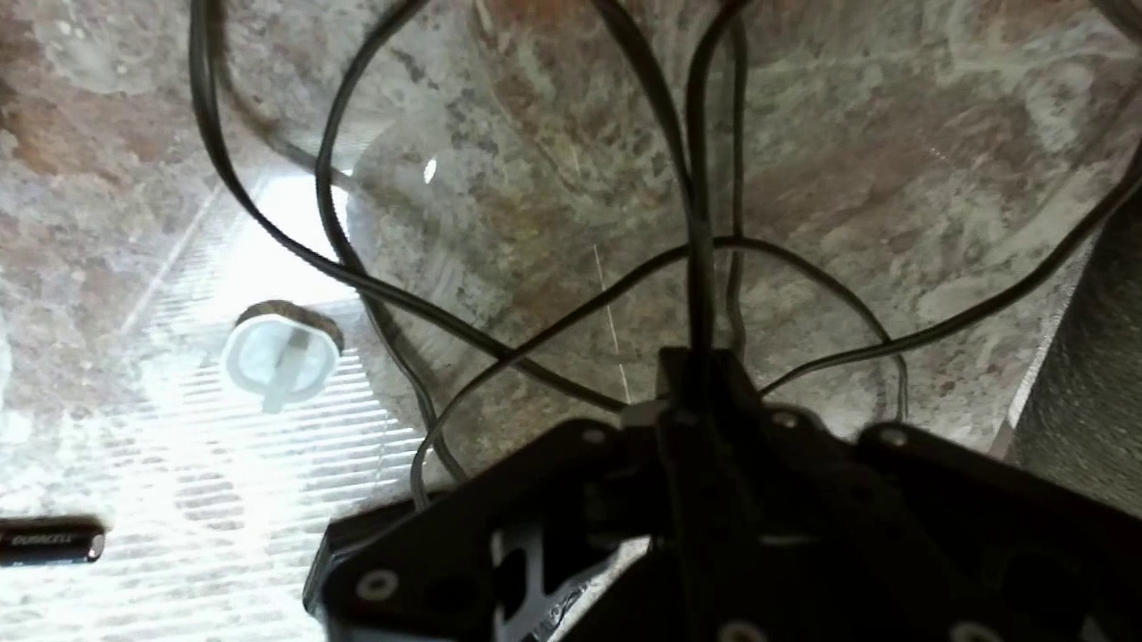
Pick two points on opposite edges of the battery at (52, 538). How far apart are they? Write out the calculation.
Real size ≈ 1.9 cm
Edges: (52, 516), (54, 563)
Apparent size = √((54 − 52)² + (563 − 516)²) = 47 px
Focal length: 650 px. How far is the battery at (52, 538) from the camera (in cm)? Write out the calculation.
Distance = focal length × real size / apparent size = 650 × 1.9 / 47 = 26.3 cm
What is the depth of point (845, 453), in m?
0.120
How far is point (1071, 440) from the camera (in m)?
0.274
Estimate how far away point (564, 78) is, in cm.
17.9
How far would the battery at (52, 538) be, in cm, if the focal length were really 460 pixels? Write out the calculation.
Distance = focal length × real size / apparent size = 460 × 1.9 / 47 = 18.6 cm
